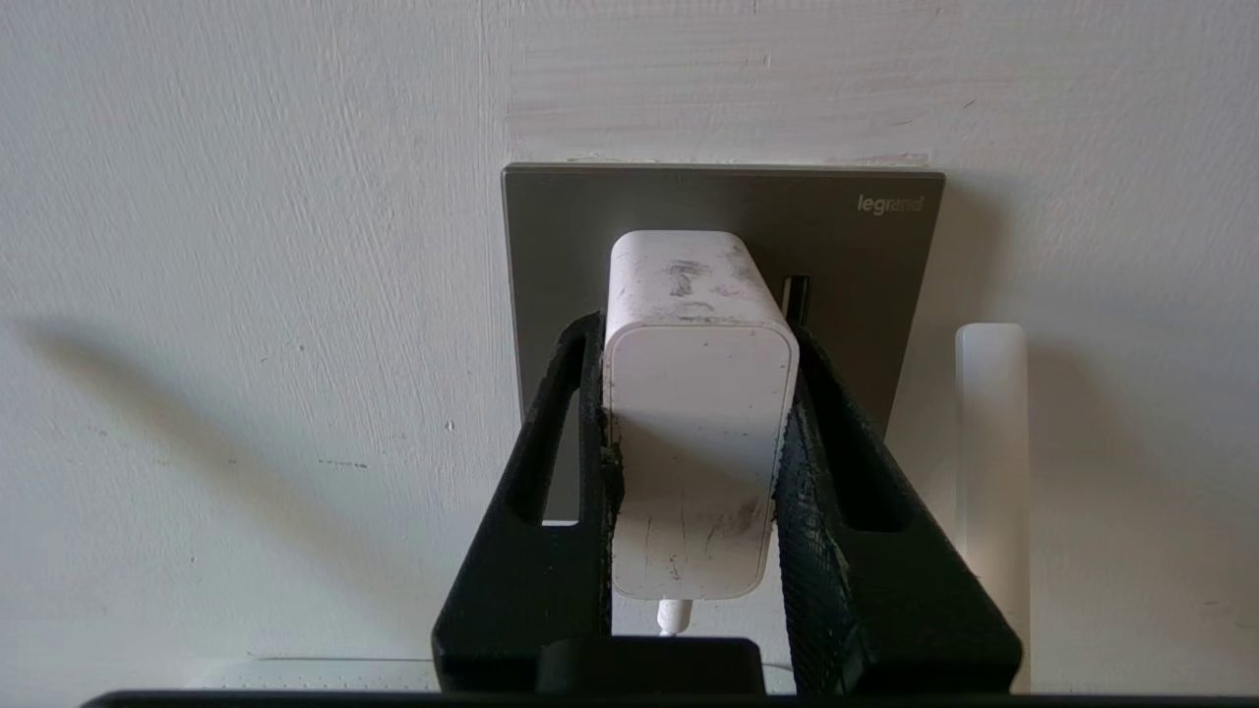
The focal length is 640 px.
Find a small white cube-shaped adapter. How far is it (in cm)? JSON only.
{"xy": [694, 413], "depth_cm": 10.3}
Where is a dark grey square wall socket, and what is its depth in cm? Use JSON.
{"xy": [845, 255], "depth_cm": 13.0}
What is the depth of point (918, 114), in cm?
12.4
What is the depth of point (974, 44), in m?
0.118
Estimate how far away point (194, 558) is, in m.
0.188
